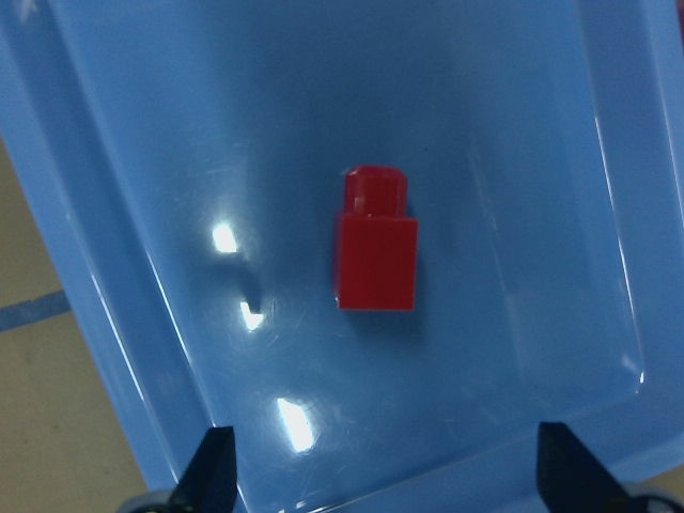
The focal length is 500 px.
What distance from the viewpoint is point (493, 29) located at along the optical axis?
0.220 meters

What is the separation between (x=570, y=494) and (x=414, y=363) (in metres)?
0.120

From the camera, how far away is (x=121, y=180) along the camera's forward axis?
8.19 inches

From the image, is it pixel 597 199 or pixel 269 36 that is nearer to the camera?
pixel 269 36

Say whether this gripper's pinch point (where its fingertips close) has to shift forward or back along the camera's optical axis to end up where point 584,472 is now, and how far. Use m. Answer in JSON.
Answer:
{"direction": "back", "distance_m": 0.044}

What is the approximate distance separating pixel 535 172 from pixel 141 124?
0.581ft

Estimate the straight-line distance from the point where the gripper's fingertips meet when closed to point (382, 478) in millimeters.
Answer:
102

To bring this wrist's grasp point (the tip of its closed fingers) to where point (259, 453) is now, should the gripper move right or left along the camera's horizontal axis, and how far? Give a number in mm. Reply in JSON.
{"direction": "left", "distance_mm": 53}

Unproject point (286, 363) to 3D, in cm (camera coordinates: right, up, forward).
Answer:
(-2.7, -4.9, 23.2)

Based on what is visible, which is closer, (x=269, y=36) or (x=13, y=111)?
(x=13, y=111)

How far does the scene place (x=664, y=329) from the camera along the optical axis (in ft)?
0.784

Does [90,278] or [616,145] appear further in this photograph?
[616,145]

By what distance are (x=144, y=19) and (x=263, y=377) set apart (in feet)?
0.529

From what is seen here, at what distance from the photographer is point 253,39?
20.7 cm

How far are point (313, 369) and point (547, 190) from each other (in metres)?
0.139

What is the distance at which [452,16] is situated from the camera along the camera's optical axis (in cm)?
21.7

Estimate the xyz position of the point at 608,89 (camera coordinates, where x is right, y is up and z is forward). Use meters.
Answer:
(0.119, 0.077, 0.223)

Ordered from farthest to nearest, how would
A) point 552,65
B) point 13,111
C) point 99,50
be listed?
point 552,65 → point 99,50 → point 13,111

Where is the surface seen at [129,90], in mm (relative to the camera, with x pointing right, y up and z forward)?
(-88, 69, 203)

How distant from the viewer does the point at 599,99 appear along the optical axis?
0.751 feet

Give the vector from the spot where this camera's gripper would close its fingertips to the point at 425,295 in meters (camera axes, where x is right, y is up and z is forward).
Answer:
(0.026, 0.040, 0.076)

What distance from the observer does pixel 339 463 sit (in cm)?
24.3

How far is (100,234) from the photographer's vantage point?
0.643 ft

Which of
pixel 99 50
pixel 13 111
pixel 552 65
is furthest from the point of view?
pixel 552 65

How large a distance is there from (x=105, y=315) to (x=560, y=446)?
0.537ft

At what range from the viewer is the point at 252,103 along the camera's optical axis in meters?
0.211

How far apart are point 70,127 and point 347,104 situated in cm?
11.2
